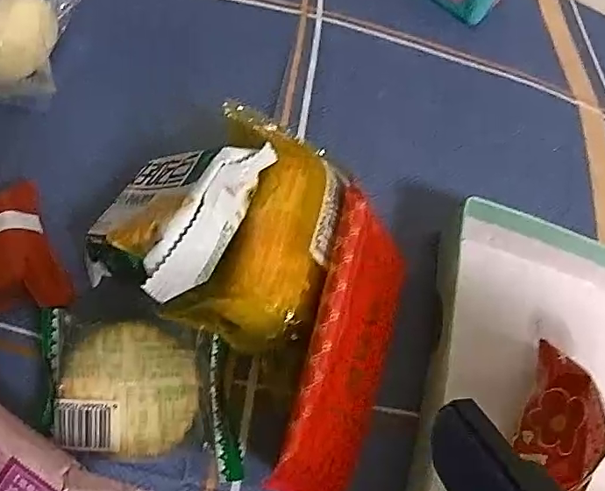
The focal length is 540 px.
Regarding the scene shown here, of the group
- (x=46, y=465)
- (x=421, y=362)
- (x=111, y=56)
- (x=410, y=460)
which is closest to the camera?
(x=46, y=465)

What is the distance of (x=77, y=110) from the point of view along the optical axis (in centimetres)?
24.6

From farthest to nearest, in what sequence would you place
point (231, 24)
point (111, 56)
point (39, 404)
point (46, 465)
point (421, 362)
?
point (231, 24), point (111, 56), point (421, 362), point (39, 404), point (46, 465)

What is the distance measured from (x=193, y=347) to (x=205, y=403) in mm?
21

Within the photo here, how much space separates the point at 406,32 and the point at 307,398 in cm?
25.5

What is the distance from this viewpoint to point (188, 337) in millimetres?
190

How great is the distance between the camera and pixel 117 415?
0.566ft

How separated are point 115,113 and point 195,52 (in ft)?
0.200

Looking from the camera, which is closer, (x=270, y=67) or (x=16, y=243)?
(x=16, y=243)

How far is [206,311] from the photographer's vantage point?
177mm

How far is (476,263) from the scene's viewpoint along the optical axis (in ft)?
0.848

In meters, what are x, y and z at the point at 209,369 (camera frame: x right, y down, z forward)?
(-0.033, 0.045, 0.189)

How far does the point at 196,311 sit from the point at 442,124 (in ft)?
0.628

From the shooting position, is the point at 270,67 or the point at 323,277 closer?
the point at 323,277

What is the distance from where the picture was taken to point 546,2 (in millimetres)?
408

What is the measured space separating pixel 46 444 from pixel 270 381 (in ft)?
0.294

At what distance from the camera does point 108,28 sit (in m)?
0.275

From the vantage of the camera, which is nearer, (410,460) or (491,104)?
(410,460)

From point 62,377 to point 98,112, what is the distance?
0.450 ft

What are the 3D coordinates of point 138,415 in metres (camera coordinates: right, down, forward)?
(-0.055, 0.059, 0.174)

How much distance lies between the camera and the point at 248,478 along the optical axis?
193 mm

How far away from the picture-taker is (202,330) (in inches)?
7.55

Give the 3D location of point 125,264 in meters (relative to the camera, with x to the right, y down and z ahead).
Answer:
(-0.063, 0.007, 0.186)
